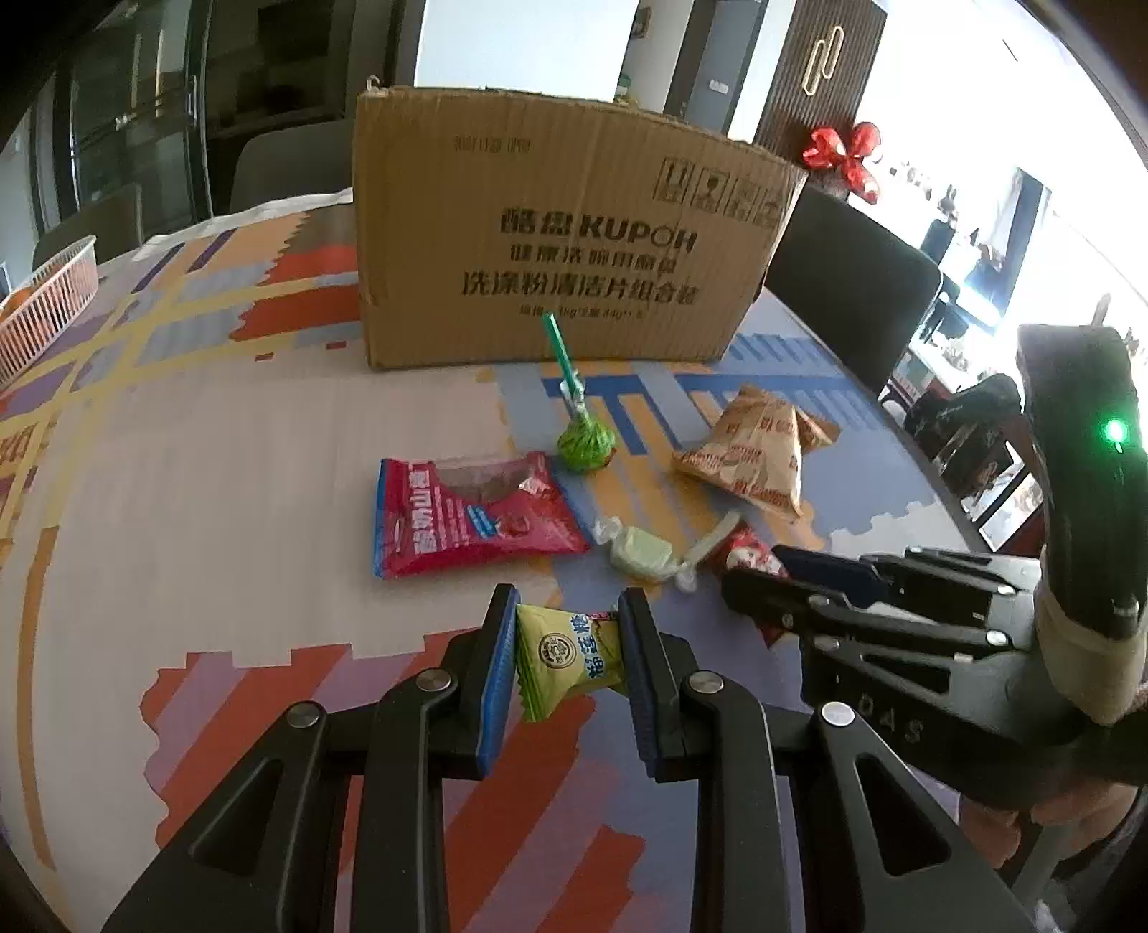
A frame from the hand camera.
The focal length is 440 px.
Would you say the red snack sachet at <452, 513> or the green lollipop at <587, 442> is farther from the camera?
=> the green lollipop
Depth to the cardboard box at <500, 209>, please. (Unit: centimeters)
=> 16.6 centimeters
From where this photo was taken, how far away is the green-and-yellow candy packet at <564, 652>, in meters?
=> 0.103 meters
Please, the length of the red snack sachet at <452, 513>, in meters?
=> 0.076 meters
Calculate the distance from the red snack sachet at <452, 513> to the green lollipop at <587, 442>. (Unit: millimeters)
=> 66 millimeters
